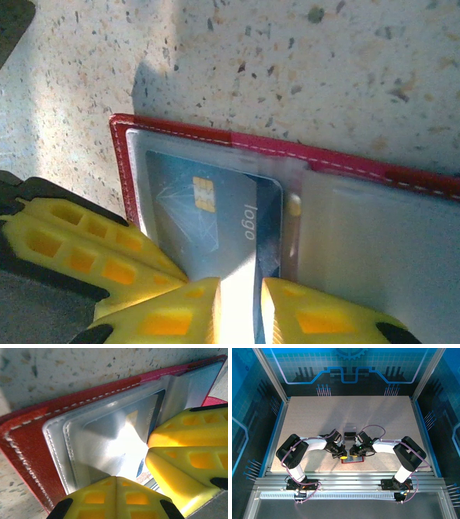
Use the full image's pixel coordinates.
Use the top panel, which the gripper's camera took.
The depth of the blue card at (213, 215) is 98 mm.
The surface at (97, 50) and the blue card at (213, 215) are 83 mm apart.
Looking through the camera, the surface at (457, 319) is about 59 mm away.
